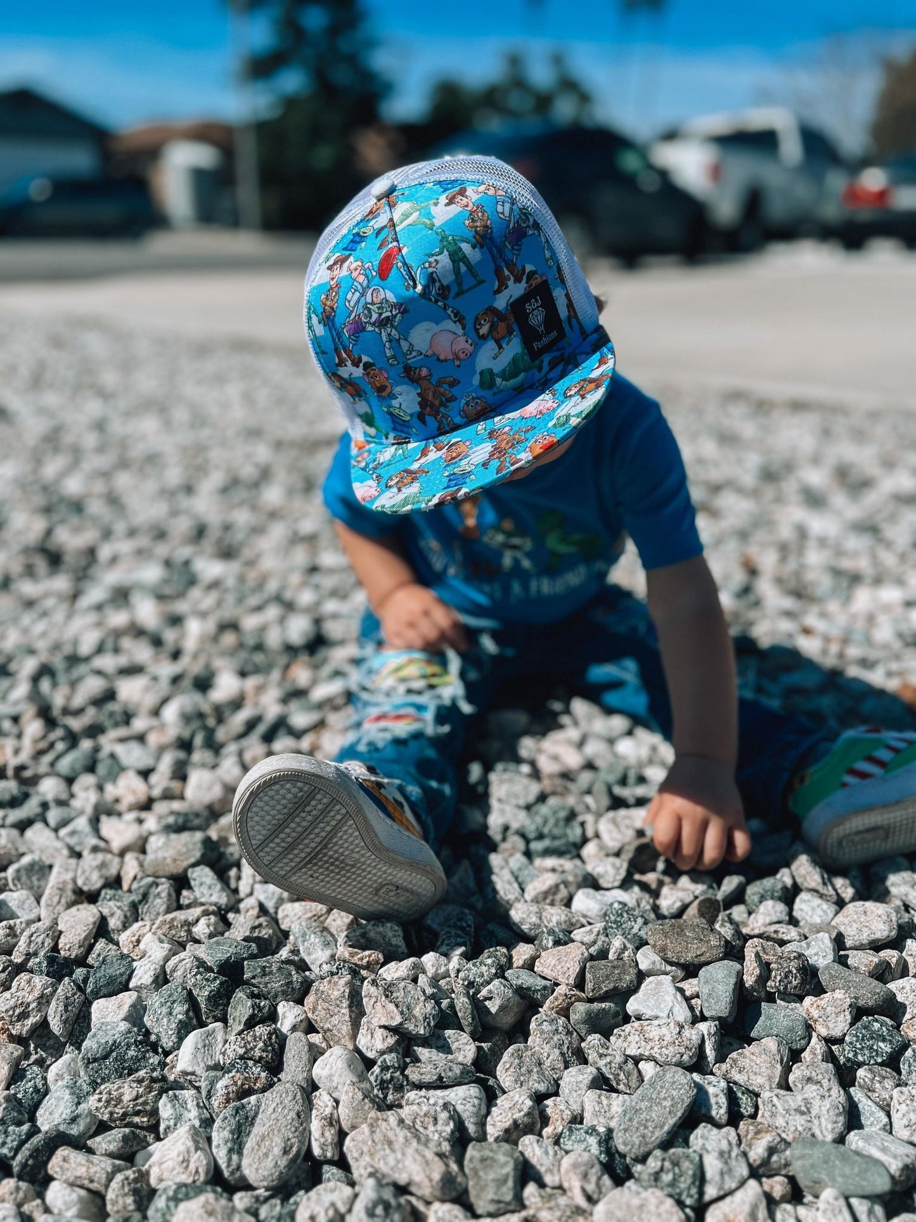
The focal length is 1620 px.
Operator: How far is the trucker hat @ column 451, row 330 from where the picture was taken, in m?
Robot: 0.97m
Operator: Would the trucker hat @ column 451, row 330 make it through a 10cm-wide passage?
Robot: No
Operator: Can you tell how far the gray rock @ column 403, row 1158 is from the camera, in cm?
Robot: 86cm
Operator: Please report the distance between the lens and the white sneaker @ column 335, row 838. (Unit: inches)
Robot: 38in
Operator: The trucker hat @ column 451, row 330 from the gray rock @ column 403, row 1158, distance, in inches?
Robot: 19in
